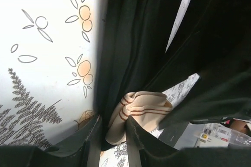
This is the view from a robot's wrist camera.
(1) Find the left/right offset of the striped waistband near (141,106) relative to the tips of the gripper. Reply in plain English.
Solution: 0.027 m right to line up with the striped waistband near (141,106).
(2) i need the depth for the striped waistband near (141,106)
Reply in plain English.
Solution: Close to 0.159 m.
